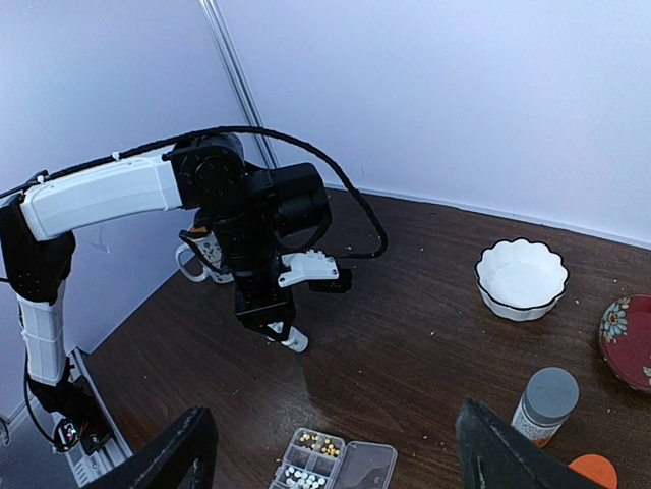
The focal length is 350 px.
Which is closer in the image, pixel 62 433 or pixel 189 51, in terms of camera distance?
pixel 62 433

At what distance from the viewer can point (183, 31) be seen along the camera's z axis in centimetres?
68.7

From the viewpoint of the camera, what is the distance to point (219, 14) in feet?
2.380

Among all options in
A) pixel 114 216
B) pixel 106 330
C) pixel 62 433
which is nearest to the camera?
pixel 114 216

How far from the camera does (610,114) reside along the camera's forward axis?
383mm

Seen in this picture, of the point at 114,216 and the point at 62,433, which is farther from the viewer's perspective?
the point at 62,433

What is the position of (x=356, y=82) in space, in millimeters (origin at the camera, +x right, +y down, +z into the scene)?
(53, -325, 651)

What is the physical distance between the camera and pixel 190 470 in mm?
72

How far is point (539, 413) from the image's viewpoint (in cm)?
23.3

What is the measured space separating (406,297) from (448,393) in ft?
0.577

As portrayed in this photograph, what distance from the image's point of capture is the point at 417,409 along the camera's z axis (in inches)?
14.86

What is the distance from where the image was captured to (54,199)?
266 millimetres

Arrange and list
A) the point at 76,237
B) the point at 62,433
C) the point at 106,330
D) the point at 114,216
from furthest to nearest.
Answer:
1. the point at 106,330
2. the point at 76,237
3. the point at 62,433
4. the point at 114,216

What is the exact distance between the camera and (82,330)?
647 mm

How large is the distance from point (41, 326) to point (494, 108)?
2.527 feet

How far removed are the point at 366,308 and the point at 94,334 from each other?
0.648m

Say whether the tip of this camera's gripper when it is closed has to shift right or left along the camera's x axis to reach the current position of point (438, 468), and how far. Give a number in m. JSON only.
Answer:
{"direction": "right", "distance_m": 0.118}

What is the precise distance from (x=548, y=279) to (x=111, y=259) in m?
0.864

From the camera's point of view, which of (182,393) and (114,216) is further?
(182,393)

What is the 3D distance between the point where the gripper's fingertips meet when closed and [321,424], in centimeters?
35.1

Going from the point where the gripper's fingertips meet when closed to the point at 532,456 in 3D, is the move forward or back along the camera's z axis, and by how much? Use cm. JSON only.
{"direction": "back", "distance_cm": 3.4}

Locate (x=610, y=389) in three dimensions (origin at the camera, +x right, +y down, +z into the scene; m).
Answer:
(0.344, 0.181, 0.298)

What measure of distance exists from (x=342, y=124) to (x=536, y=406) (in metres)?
0.669

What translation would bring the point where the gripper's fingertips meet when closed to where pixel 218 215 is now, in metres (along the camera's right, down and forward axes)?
(-0.110, -0.080, 0.230)

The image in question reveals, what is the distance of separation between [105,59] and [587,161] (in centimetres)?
95.6

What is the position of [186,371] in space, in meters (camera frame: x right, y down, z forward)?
(-0.241, 0.216, 0.517)

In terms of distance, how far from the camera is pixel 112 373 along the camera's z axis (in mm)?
551
